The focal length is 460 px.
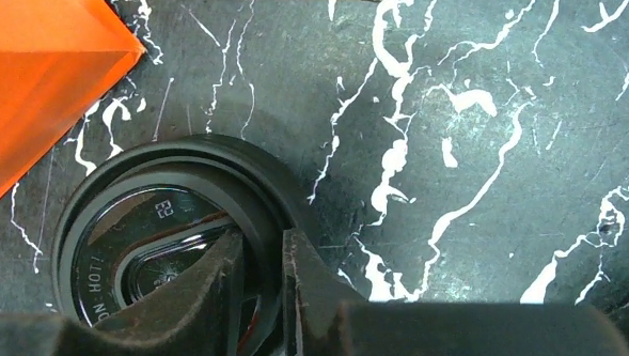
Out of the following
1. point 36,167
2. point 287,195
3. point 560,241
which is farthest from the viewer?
point 36,167

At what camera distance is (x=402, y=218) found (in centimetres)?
18.1

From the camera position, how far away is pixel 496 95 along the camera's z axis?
16.9 cm

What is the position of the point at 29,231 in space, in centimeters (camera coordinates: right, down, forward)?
(-13.2, 2.5, 20.5)

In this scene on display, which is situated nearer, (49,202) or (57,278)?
(57,278)

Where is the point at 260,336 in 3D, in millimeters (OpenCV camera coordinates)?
(-18, 51, 149)

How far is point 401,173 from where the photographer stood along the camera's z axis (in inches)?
7.02

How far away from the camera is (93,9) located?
0.531 feet

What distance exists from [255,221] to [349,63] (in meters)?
0.070

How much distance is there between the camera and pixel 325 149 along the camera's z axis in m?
0.180

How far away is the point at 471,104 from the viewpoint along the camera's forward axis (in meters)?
0.170

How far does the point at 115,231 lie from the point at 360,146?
0.093 metres

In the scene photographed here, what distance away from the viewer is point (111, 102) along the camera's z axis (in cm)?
18.8

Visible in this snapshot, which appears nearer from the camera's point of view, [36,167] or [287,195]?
[287,195]

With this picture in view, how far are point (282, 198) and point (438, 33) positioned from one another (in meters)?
0.081

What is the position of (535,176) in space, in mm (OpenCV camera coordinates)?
(80, 0, 172)

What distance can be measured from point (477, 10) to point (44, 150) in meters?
0.178

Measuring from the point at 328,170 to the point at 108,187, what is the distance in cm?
8.1

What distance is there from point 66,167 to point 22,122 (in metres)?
0.055

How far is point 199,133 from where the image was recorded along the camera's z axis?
0.185 m

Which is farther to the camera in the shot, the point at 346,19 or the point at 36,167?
the point at 36,167

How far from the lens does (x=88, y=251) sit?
0.497 ft

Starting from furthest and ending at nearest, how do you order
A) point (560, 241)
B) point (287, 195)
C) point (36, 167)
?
point (36, 167), point (560, 241), point (287, 195)
